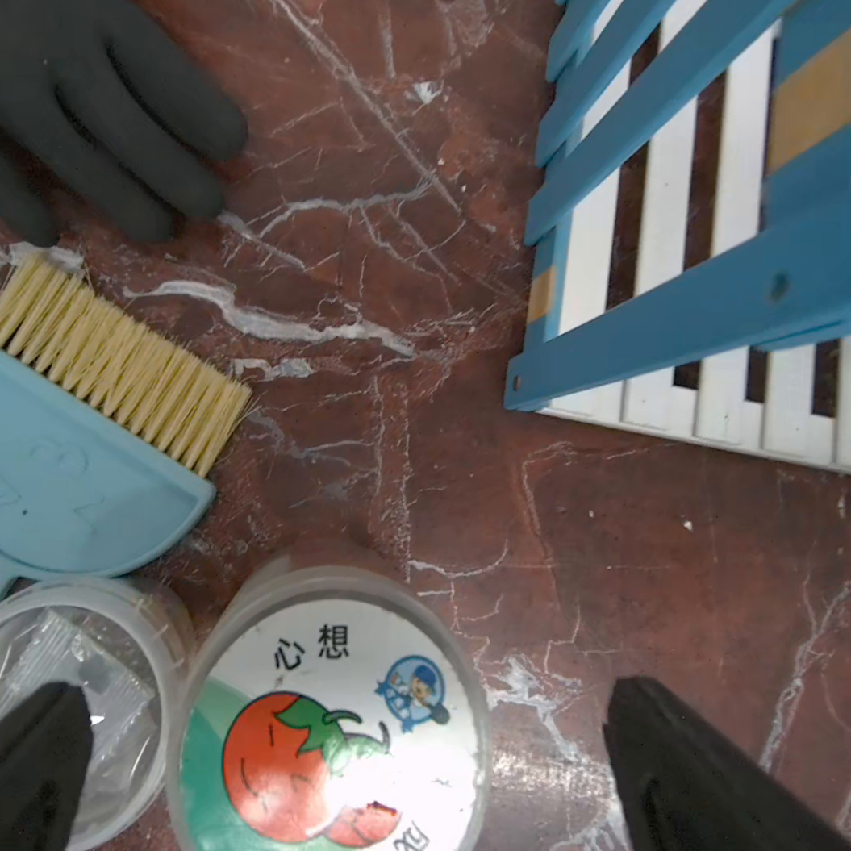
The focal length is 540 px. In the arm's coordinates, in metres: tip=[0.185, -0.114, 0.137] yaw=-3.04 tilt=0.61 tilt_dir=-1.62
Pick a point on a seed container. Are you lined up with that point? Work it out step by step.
Seed container: at (331, 723)
Going straight down, the gripper lands at: (329, 636)
Offset right in the picture: about 0.001 m
Offset up in the picture: about -0.020 m
Picture right, in the arm's axes = (cos(yaw), sin(yaw)) = (cos(-3.04), sin(-3.04)) = (-0.995, -0.101)
Picture up, in the arm's axes = (-sin(yaw), cos(yaw)) = (0.101, -0.995)
Move = offset right * picture right + offset up * picture up = 0.001 * (-0.995, -0.101) + (-0.020) * (0.101, -0.995) = (-0.003, 0.020) m
Target = tip + move = (0.185, -0.114) + (-0.003, 0.020) = (0.182, -0.094) m
Length of the move = sqrt((-0.003)^2 + 0.020^2) = 0.02022 m
Lined up (within 0.02 m)? 0.02022 >= 0.02, so no
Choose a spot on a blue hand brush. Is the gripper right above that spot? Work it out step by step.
Blue hand brush: at (77, 421)
Going straight down, the gripper lands at: (329, 636)
Offset right in the picture: about -0.095 m
Offset up in the picture: about 0.059 m
Picture right, in the arm's axes = (cos(yaw), sin(yaw)) = (cos(-3.04), sin(-3.04)) = (-0.995, -0.101)
Picture up, in the arm's axes = (-sin(yaw), cos(yaw)) = (0.101, -0.995)
Move = offset right * picture right + offset up * picture up = -0.095 * (-0.995, -0.101) + 0.059 * (0.101, -0.995) = (0.100, -0.049) m
Target = tip + move = (0.185, -0.114) + (0.100, -0.049) = (0.285, -0.163) m
Length of the move = sqrt(0.100^2 + (-0.049)^2) = 0.111 m
Lined up (within 0.02 m)? 0.111 >= 0.02, so no
